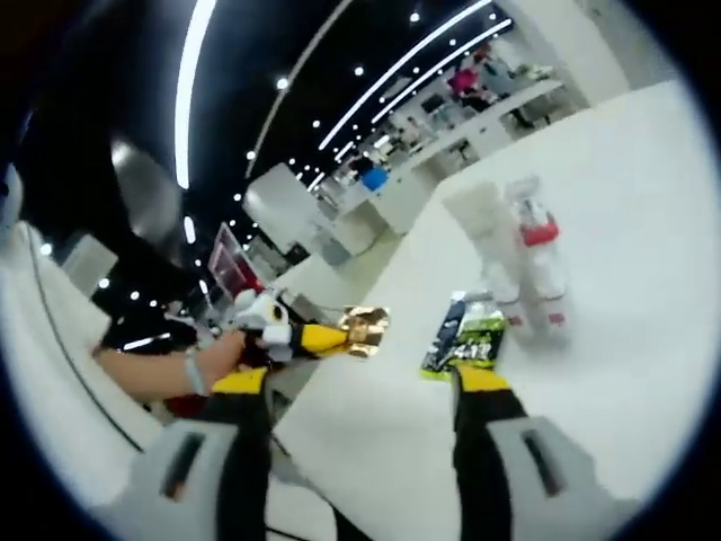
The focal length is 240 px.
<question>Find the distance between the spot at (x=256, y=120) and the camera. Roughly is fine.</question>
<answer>2.74 meters</answer>
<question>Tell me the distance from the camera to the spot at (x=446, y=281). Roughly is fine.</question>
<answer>0.44 meters</answer>
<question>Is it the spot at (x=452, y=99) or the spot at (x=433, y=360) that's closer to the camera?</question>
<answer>the spot at (x=433, y=360)</answer>
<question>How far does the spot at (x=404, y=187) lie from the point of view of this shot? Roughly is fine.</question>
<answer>2.60 meters</answer>
